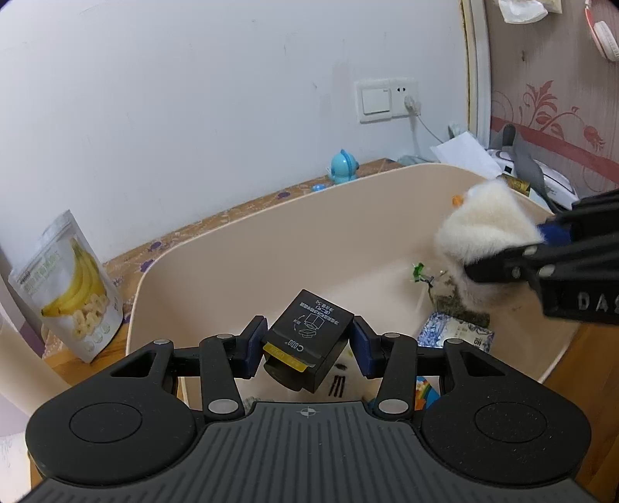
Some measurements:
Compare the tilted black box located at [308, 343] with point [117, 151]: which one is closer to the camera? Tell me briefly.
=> Should be the tilted black box located at [308, 343].
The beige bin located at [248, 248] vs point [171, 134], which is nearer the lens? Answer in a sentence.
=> Pretty sure it's the beige bin located at [248, 248].
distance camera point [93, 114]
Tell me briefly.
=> 32.1 centimetres or so.
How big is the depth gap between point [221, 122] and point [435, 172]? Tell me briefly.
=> Estimated 17.6 centimetres.
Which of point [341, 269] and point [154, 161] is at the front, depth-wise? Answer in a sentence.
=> Point [341, 269] is in front.
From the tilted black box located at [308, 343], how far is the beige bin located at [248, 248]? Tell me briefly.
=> Best guess: 12.6 centimetres.
